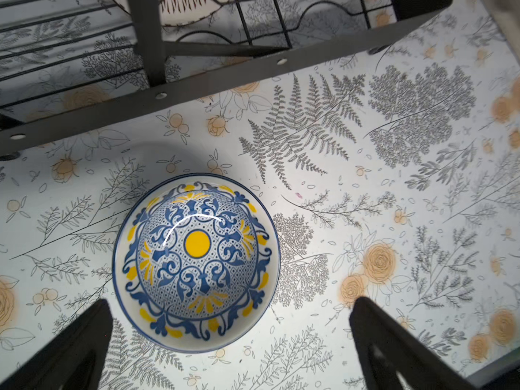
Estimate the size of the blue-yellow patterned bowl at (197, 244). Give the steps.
Physical size: about 12.1 cm
Edge pixels: (113, 263), (279, 263)
Size in the image = 279 - 113 = 166 px
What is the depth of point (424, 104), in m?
0.281
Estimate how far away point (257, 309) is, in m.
0.189
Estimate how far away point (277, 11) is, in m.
0.249
